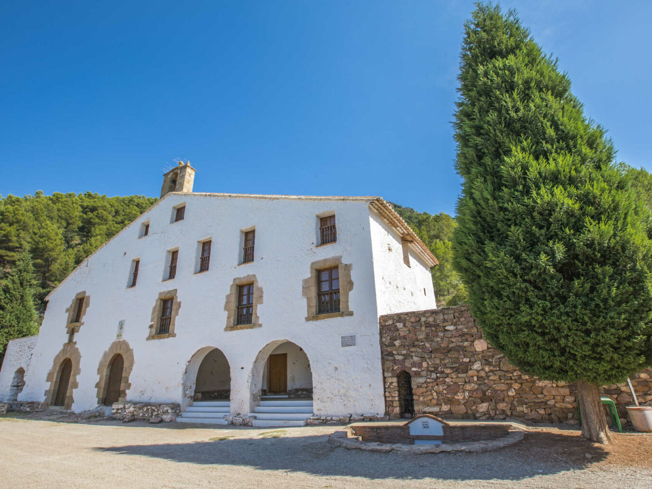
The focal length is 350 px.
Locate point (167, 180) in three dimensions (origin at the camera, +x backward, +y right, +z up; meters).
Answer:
(-18.50, -8.26, 3.35)

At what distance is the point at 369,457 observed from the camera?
5.48 m

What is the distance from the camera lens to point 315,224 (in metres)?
11.9

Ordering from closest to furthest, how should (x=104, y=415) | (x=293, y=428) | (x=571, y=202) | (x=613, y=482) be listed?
(x=613, y=482)
(x=571, y=202)
(x=293, y=428)
(x=104, y=415)

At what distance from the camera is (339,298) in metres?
10.6

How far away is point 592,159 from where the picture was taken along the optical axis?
19.8ft

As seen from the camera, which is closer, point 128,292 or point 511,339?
point 511,339

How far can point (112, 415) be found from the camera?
13.5 m

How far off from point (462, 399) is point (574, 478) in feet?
14.1

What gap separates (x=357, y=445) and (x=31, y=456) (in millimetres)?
6263

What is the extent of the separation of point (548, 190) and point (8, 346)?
2660cm

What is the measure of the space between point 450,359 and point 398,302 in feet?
10.4

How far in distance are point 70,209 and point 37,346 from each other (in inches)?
1249

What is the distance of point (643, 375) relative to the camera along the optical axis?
273 inches

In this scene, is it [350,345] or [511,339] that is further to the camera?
[350,345]

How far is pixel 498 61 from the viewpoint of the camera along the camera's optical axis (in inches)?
282

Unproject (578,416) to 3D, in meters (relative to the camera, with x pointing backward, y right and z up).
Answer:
(-7.11, 5.24, -3.56)

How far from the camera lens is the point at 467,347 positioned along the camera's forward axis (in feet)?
28.2

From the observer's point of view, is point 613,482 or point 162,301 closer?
point 613,482

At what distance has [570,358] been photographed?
17.3 feet

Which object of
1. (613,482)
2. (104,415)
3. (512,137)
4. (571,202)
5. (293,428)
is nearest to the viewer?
(613,482)

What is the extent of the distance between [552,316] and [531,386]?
3.43 metres

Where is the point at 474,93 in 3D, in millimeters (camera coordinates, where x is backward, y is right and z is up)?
(-7238, 3103, 3145)
